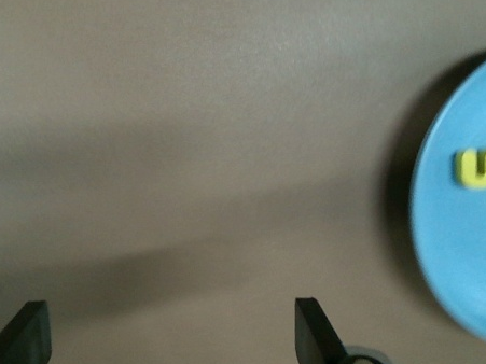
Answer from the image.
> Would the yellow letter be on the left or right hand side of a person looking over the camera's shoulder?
Right.
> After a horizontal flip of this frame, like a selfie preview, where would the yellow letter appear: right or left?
Left.
